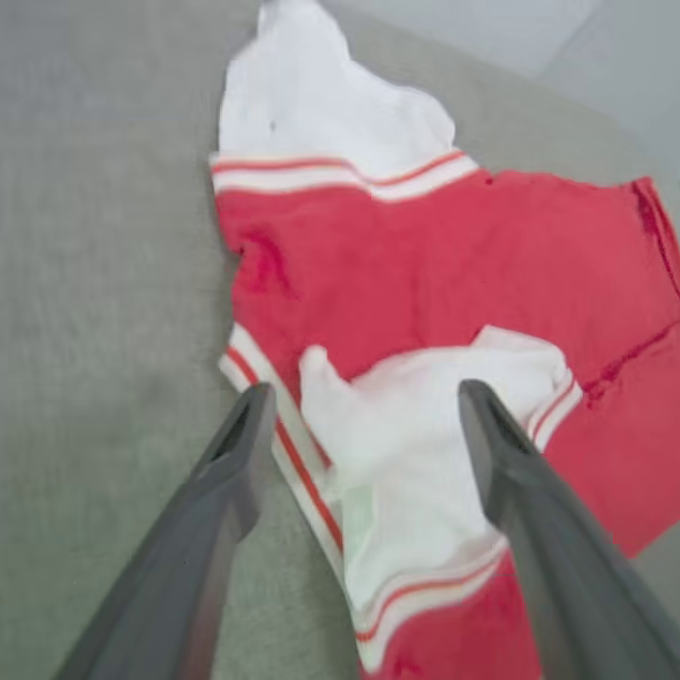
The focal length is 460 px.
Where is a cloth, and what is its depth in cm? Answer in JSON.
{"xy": [382, 418], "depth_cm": 18.3}
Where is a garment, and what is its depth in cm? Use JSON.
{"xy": [406, 248], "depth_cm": 23.7}
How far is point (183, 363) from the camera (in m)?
0.166
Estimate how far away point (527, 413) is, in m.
0.223
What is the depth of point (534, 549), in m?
0.069
